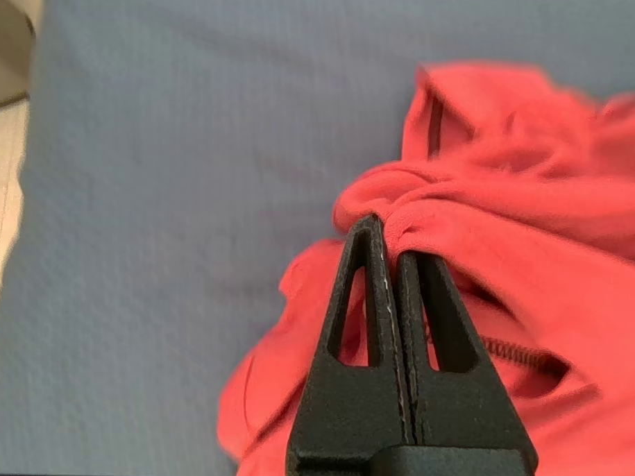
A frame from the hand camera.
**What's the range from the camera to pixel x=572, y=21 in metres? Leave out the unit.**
0.241

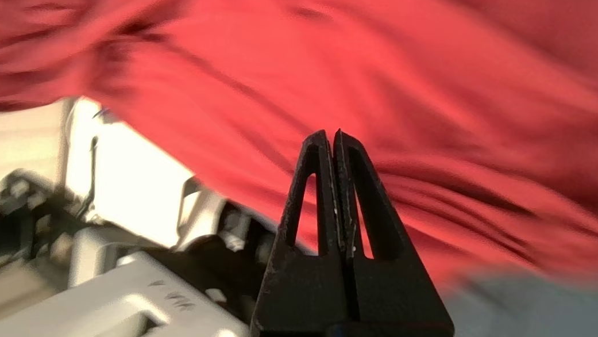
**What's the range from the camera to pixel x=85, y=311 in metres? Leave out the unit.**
0.382

